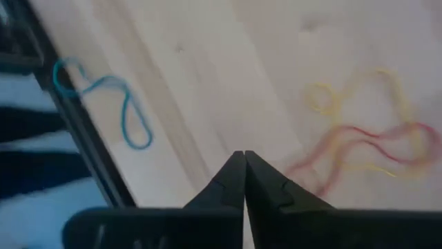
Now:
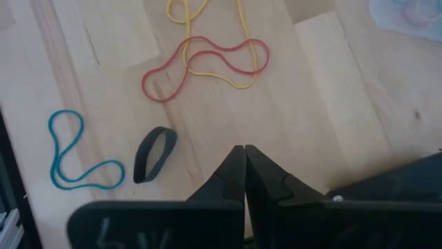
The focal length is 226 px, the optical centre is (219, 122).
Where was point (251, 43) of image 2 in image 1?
[411, 128]
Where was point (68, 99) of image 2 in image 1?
hidden
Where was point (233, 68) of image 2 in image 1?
[390, 158]
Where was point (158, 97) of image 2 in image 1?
hidden
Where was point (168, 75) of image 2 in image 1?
[314, 170]
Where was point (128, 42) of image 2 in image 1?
[265, 137]
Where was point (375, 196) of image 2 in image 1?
out of view
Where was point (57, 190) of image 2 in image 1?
out of view
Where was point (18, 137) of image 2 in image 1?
hidden
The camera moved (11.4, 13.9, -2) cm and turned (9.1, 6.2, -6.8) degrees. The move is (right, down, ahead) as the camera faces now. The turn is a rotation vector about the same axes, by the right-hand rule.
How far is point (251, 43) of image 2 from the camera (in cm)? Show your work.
Same point in image 1: (411, 128)
Lens distortion: small
With the camera's turn undone = (411, 128) rotated by (-9.1, -6.2, 6.8) degrees = (372, 183)
Disparity in y = 183 − 43 = 140 px
Pixels from centre = 183 − 122 = 61 px
Depth = (focal length × move down − pixels from centre × move ahead) / disparity = (226 × 13.9 − 61 × (-2)) / 140 = (3141.4 − (-122)) / 140 = 3263.4 / 140 = 23.3 cm
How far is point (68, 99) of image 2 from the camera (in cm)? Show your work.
Same point in image 1: hidden, so can't triangulate
Depth by eye ≈ 23.9 cm
